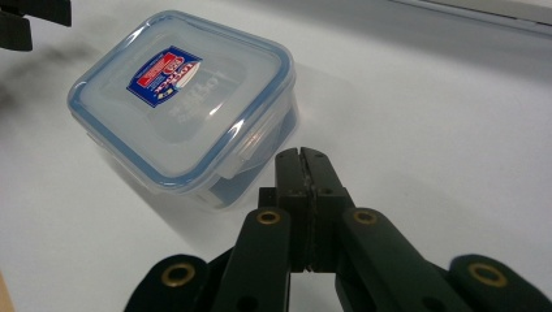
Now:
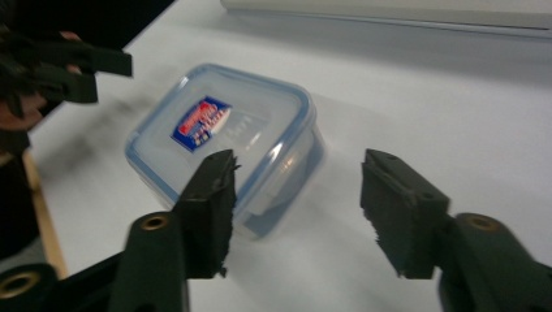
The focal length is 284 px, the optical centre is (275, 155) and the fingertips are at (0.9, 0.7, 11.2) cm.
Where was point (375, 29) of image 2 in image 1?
out of view
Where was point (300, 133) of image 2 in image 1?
[279, 93]
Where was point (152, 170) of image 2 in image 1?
[103, 125]
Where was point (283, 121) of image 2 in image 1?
[260, 79]
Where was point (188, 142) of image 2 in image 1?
[148, 95]
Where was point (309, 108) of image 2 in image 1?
[289, 69]
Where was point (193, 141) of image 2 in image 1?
[154, 94]
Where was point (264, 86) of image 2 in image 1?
[241, 40]
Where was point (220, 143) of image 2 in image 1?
[187, 99]
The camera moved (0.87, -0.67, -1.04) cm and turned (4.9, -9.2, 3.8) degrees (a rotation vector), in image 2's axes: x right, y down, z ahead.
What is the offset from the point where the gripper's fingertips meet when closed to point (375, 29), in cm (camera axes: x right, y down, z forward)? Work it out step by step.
Same point in image 1: out of view, so can't triangulate
Estimated depth ≈ 23.2 cm
Right of the camera = (x - centre x) · depth / focal length = (375 - 275) · 23.2 / 284 = 8.2 cm
Down from the camera = (y - centre y) · depth / focal length = (29 - 155) · 23.2 / 284 = -10.3 cm
Offset = (right, down, depth) - fingertips = (8.2, -10.3, 23.2) - (0.9, 0.7, 11.2) = (7.3, -11.0, 12.0) cm
Between the fingers? no
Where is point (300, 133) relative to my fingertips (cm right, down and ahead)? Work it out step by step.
Same point in image 1: (279, 93)
Lens distortion: small
With the camera's turn undone = (279, 93) rotated by (-4.9, 9.2, -3.8) degrees = (321, 116)
Shift in x = 321 - 300 = 21 px
Pixels from centre = 321 - 275 = 46 px
Depth = (focal length · move right - pixels from centre · move ahead) / shift = (284 · 0.87 - 46 · (-1.04)) / 21 = (247.08 - (-47.84)) / 21 = 294.92 / 21 = 14.0 cm
Right of the camera = (x - centre x) · depth / focal length = (300 - 275) · 14.0 / 284 = 1.2 cm
Down from the camera = (y - centre y) · depth / focal length = (133 - 155) · 14.0 / 284 = -1.1 cm
Offset = (right, down, depth) - fingertips = (1.2, -1.1, 14.0) - (0.9, 0.7, 11.2) = (0.3, -1.8, 2.8) cm
Between the fingers? no
